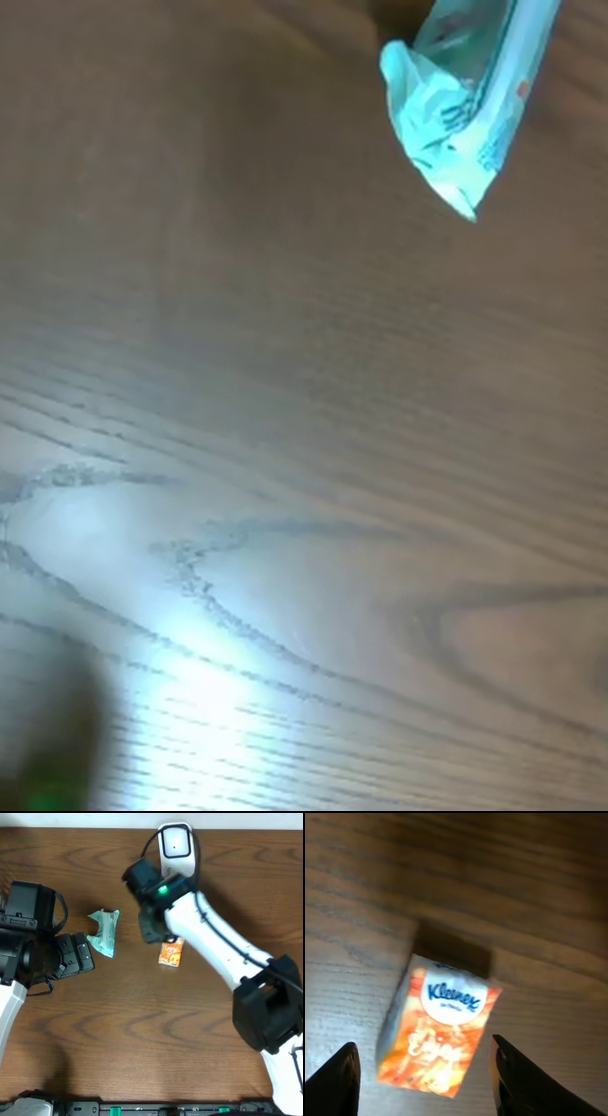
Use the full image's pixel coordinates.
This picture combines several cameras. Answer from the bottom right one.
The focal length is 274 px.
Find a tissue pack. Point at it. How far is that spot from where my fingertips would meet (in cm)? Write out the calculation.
Where the fingertips would meet: pixel (416, 1063), depth ≈ 9.5 cm
Tissue pack: pixel (439, 1027), depth ≈ 14.5 cm
Ahead = object depth - fingertip depth = 14.5 - 9.5 = 5.0 cm
Right of the fingertips ≈ 1.2 cm
Down from the fingertips ≈ -0.1 cm
Straight-line distance = √(ahead² + right² + down²) = √(5.0² + 1.2² + (-0.1)²) = 5.1 cm
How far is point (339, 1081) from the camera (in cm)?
6.9
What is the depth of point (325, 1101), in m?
0.06
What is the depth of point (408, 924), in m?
0.17
